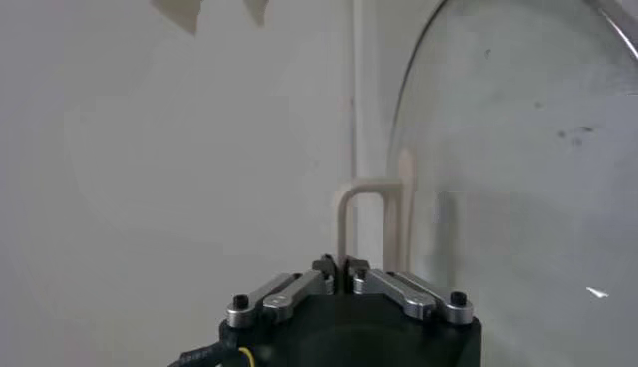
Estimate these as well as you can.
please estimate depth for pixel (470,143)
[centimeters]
Around 18.0 centimeters.
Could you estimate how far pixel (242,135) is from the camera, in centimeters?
Around 57.0 centimeters.
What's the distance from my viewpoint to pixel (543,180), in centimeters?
Around 12.8 centimeters.
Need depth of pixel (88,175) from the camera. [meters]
Around 0.567 meters.
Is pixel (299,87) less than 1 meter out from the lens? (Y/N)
Y.
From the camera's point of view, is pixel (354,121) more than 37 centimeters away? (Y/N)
Y.
